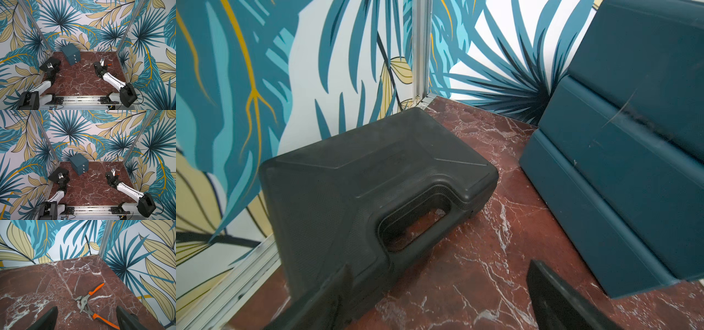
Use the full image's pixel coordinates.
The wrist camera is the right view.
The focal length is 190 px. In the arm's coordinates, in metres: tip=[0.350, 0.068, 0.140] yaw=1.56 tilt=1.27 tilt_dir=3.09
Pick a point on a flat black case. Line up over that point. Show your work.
Flat black case: pixel (361, 185)
Going straight down, the gripper lands at: (421, 316)
Offset right in the image ≈ -0.077 m
Offset up in the image ≈ 0.096 m
Image right, in the arm's axes = (cos(yaw), sin(yaw)) = (cos(1.56), sin(1.56)) = (0.011, 1.000)
Image up, in the arm's axes = (-sin(yaw), cos(yaw)) = (-1.000, 0.011)
Move = offset right × image right + offset up × image up = -0.077 × (0.011, 1.000) + 0.096 × (-1.000, 0.011) = (-0.097, -0.076) m
Goal = tip + move = (0.350, 0.068) + (-0.097, -0.076) = (0.253, -0.008) m
Length of the move = √((-0.097)² + (-0.076)²) = 0.123 m
Lined up before moving (within 0.02 m)? 0.123 ≥ 0.02, so no
